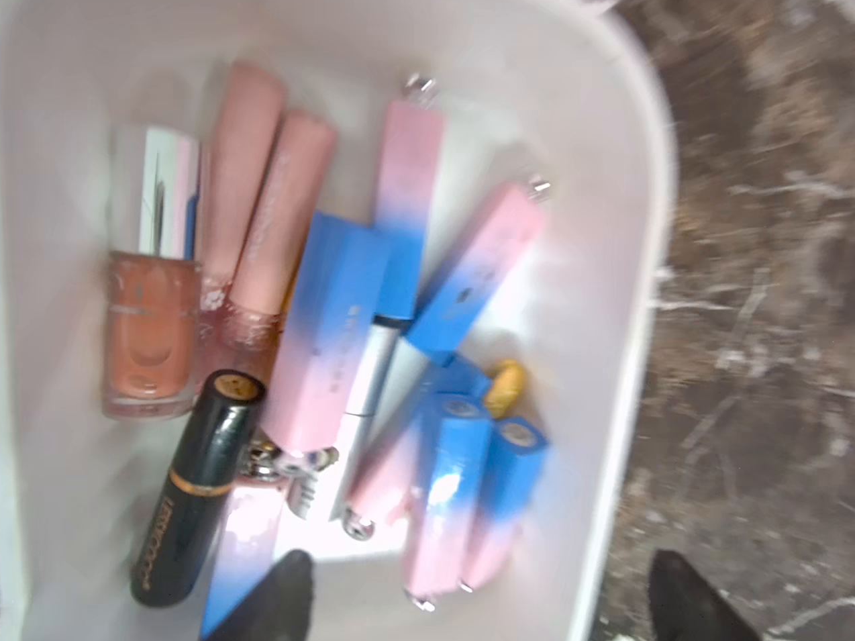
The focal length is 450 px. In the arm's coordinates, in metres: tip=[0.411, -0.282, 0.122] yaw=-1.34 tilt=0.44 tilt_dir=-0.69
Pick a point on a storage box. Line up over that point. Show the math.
Storage box: pixel (644, 210)
Spot straight below the gripper: (399, 407)
Error right in the picture ≈ 0.069 m
Error up in the picture ≈ 0.070 m
Picture right, in the arm's axes = (cos(yaw), sin(yaw)) = (cos(-1.34), sin(-1.34)) = (0.229, -0.973)
Picture up, in the arm's axes = (-sin(yaw), cos(yaw)) = (0.973, 0.229)
Move = error right × picture right + error up × picture up = 0.069 × (0.229, -0.973) + 0.070 × (0.973, 0.229) = (0.084, -0.051) m
New position = tip + move = (0.411, -0.282) + (0.084, -0.051) = (0.495, -0.333) m
Length of the move = √(0.084² + (-0.051)²) = 0.098 m
Lined up before the move (within 0.02 m)? 0.098 ≥ 0.02, so no
